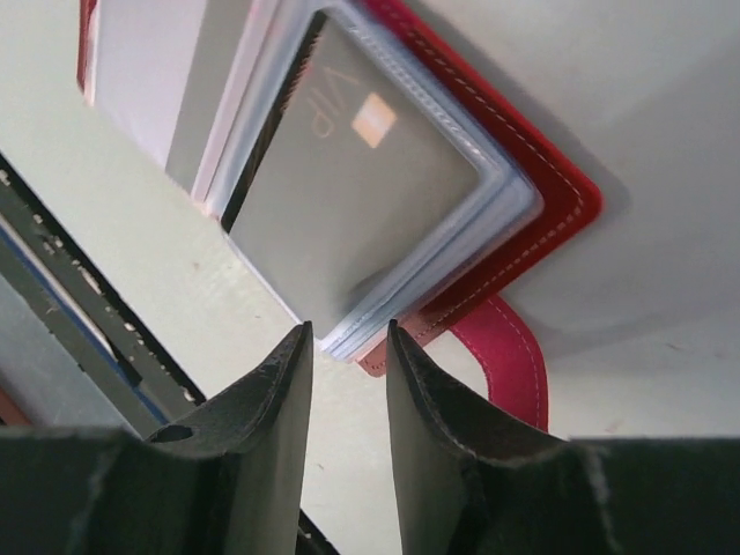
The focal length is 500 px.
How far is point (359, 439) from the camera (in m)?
0.218
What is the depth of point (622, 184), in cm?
10.5
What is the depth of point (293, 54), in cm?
12.2
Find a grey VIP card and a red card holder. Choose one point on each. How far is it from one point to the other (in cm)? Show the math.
Grey VIP card: pixel (361, 179), depth ≈ 12.7 cm
Red card holder: pixel (568, 191), depth ≈ 10.7 cm
Difference across the image ≈ 4.5 cm
Depth difference = 12.7 - 10.7 = 2.0 cm
Straight-line distance = sqrt(difference across the image^2 + depth difference^2) = sqrt(4.5^2 + 2.0^2) = 4.9 cm
